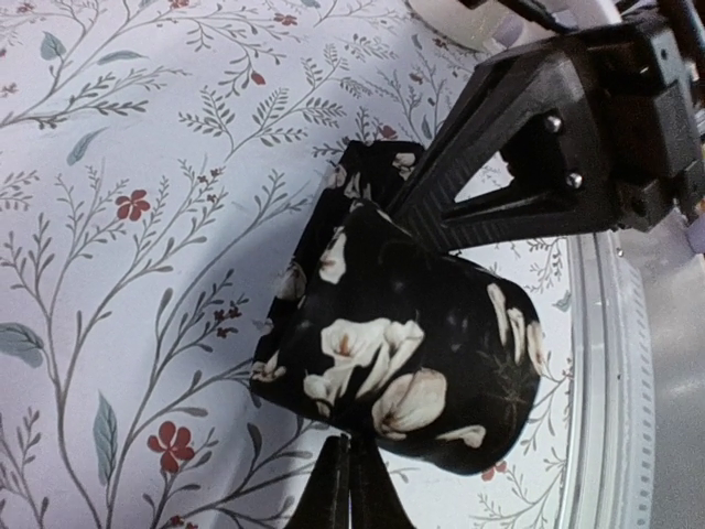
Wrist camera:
Input: Which is farther away in this picture, the spot at column 337, row 47 or the spot at column 592, row 73?
Output: The spot at column 337, row 47 is farther.
Input: How far is the spot at column 549, row 265 to the spot at column 447, row 274?
Output: Roughly 0.176 m.
Input: Tell me which of the spot at column 392, row 358 and the spot at column 283, row 40 sits nearer to the lens.
Output: That would be the spot at column 392, row 358.
Input: How long would a straight line from the spot at column 592, row 73 to the spot at column 466, row 367 be?
Output: It's about 0.095 m.
Input: How much is the distance from the spot at column 392, row 358 to the spot at column 283, row 40?
Output: The distance is about 0.216 m.
